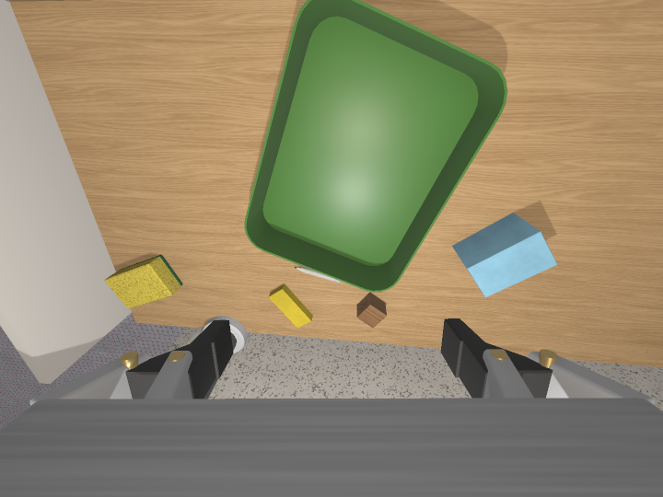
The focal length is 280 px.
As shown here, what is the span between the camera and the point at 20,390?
1.877 m

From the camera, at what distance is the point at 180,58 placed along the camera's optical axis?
1.208 feet

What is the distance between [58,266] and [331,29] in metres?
0.581

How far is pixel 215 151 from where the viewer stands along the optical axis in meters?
0.419

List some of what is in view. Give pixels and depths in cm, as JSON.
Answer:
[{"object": "bin", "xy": [366, 142], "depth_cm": 38.9}, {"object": "block", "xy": [505, 254], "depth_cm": 36.8}, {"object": "sponge", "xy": [145, 282], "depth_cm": 49.8}, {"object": "pen", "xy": [316, 274], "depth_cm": 48.9}]

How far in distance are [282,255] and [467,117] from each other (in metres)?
0.314

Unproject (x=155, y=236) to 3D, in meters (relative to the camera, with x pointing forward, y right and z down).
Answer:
(0.498, -0.318, -0.021)

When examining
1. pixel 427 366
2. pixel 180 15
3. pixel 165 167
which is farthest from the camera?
pixel 427 366

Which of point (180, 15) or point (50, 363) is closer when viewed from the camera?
point (180, 15)

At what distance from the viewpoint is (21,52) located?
1.355 ft

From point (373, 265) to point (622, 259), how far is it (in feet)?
1.261

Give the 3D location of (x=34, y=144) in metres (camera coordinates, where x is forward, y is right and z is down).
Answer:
(0.436, -0.470, -0.164)

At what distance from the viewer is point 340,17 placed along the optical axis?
0.330 m

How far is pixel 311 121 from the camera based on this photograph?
38.4 centimetres

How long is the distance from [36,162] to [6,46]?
159 mm

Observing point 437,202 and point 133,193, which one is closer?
point 437,202

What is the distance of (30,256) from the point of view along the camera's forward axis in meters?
0.440

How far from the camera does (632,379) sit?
67.7cm
